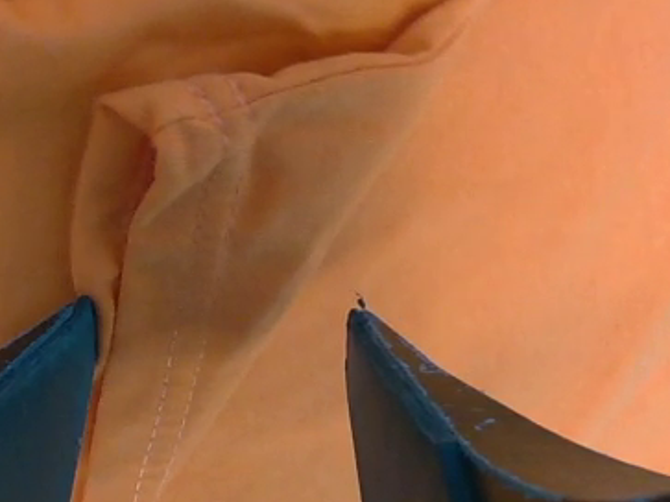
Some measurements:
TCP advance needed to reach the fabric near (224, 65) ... 0.034 m
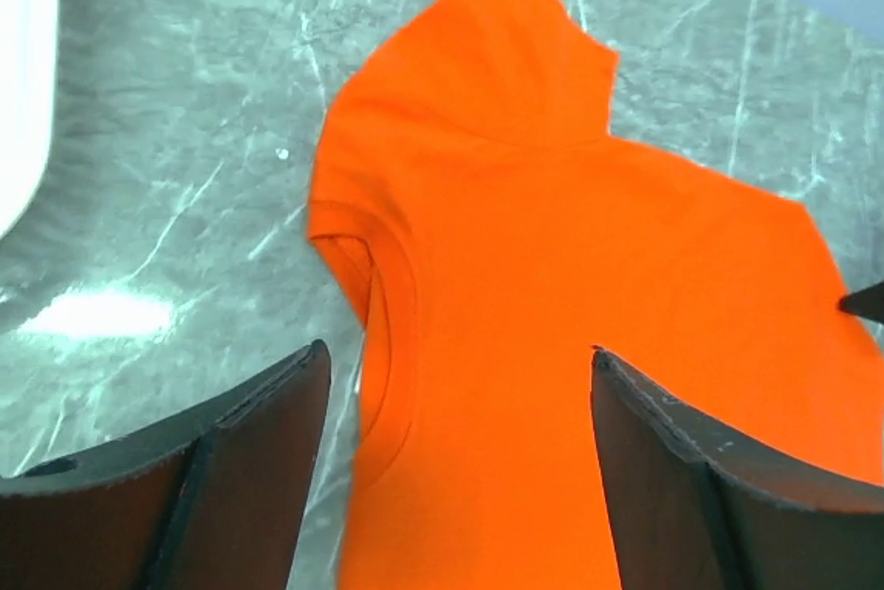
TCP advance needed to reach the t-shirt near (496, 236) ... 0.210 m
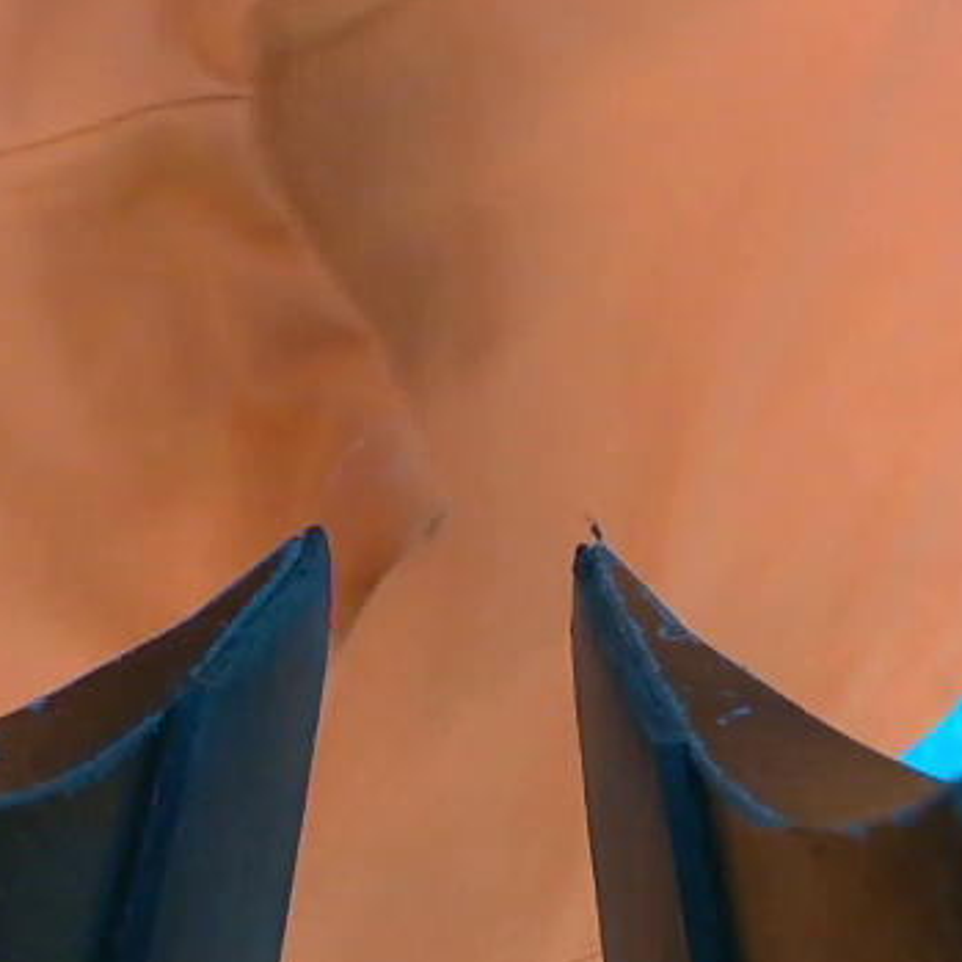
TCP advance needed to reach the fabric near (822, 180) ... 0.110 m
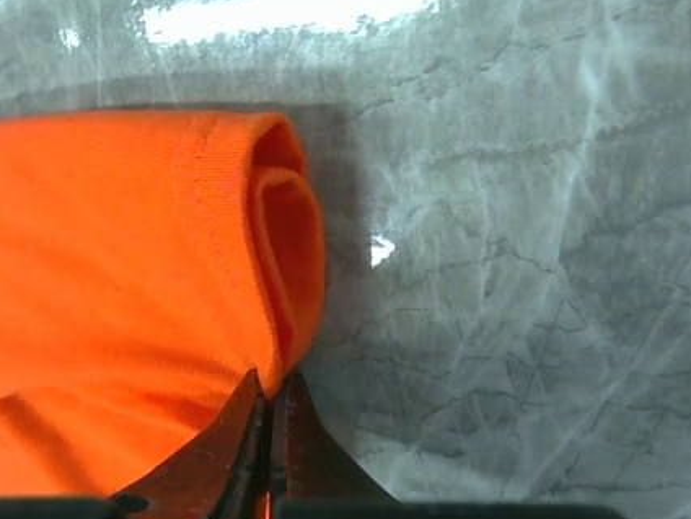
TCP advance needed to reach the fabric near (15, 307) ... 0.026 m
